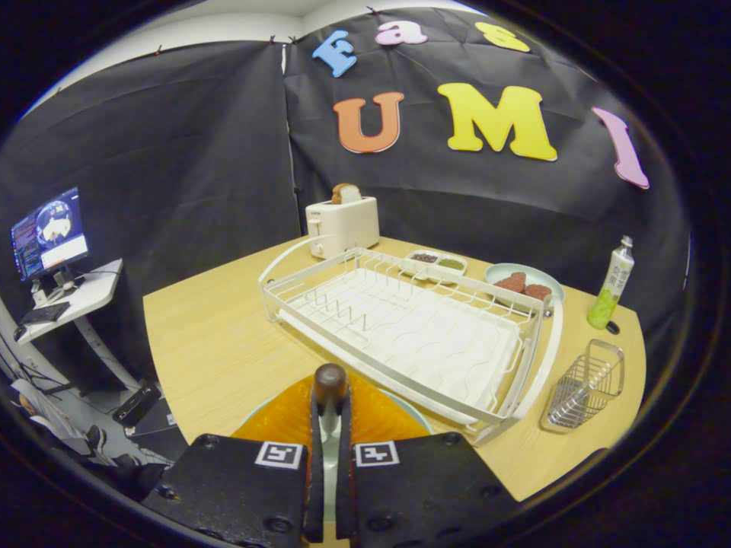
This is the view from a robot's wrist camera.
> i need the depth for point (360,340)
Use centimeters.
The camera is 35.7 centimeters from point (360,340).
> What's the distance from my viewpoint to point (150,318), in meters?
0.402 meters from the camera.
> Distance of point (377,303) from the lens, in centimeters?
Looks like 45.0 centimeters.
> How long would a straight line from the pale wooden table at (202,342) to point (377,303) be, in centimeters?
33.0 centimeters or so.
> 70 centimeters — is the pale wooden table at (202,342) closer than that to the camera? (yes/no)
yes
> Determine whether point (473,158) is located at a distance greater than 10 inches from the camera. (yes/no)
yes
